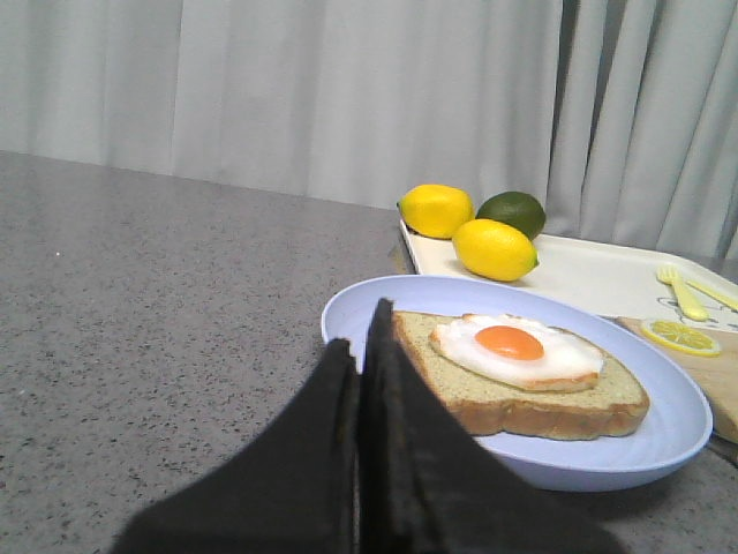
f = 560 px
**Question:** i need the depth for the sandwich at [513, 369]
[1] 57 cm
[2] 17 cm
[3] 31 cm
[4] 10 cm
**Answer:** 3

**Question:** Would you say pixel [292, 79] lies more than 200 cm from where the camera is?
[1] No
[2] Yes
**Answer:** 1

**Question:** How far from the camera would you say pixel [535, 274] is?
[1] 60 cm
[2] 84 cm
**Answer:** 1

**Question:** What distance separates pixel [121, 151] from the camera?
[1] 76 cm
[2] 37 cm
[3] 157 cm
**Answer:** 1

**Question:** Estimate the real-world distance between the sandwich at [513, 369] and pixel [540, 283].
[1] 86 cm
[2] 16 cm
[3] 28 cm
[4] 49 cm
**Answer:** 3

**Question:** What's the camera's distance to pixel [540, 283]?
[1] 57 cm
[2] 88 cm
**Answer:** 1

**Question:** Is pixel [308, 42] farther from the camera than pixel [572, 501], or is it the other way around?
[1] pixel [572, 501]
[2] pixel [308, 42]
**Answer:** 2

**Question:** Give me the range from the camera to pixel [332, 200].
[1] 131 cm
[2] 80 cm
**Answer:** 2

